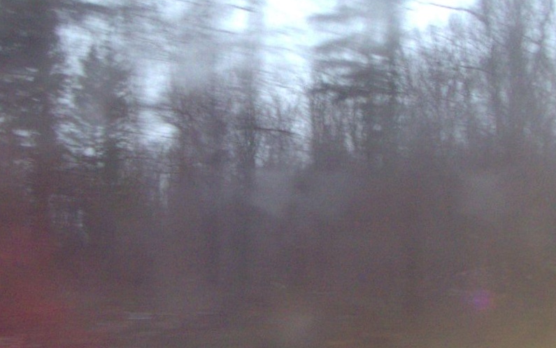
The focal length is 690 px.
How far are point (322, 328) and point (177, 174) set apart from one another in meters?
3.99

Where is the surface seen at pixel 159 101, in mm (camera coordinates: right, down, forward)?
(-2946, -1709, 17137)

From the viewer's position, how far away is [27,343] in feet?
8.23

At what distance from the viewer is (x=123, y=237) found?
750 inches

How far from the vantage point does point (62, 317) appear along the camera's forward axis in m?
2.67

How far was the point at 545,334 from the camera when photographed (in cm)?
1667

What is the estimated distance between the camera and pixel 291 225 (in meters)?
23.0

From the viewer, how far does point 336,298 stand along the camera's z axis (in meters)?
15.8

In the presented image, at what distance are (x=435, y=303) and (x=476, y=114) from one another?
8.75 meters

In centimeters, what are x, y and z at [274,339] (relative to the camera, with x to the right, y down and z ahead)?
(-7, 292, 1254)

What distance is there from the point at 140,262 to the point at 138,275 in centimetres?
42

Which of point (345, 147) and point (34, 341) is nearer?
point (34, 341)

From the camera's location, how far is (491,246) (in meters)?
19.4

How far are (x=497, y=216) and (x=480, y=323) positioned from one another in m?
4.93

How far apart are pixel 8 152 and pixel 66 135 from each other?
2.16 meters

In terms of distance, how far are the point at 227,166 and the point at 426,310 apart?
5.41 meters

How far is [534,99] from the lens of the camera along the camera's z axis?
91.1 feet

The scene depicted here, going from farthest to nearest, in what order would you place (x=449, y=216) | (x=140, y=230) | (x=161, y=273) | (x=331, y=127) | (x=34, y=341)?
1. (x=331, y=127)
2. (x=140, y=230)
3. (x=449, y=216)
4. (x=161, y=273)
5. (x=34, y=341)

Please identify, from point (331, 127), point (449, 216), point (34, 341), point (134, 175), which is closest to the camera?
point (34, 341)

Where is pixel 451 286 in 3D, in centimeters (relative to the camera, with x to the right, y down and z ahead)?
(394, 248, 1604)

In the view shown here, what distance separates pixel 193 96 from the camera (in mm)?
13275

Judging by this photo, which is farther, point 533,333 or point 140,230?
point 140,230

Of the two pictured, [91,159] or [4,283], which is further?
[91,159]
